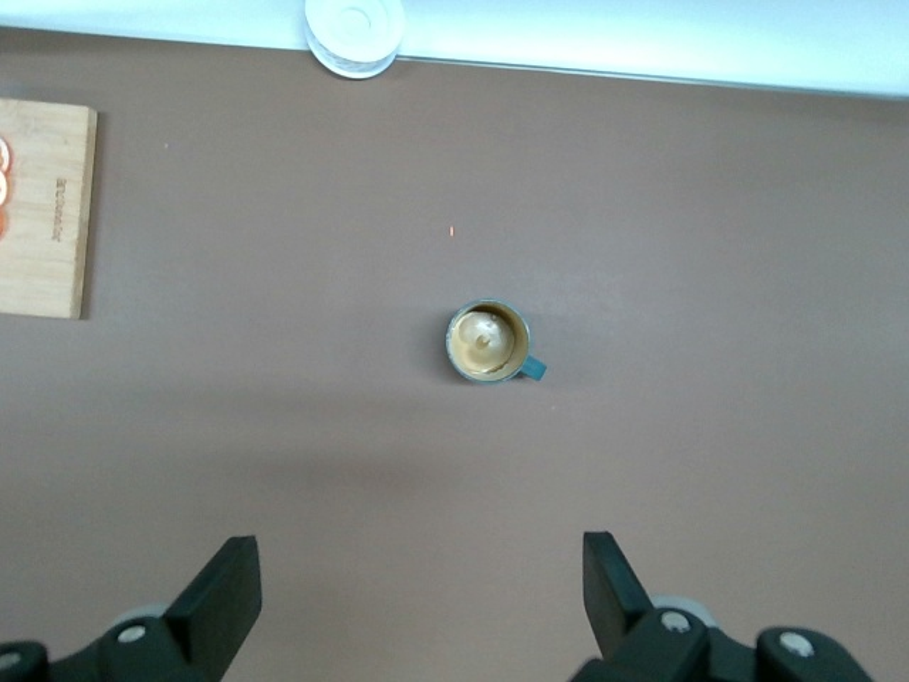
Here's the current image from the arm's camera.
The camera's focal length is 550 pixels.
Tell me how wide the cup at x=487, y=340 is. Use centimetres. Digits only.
9.3
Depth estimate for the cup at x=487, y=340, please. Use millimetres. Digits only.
617
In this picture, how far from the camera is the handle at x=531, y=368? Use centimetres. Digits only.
60.0
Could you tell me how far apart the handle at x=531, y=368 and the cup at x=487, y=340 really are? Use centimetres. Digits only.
5.9
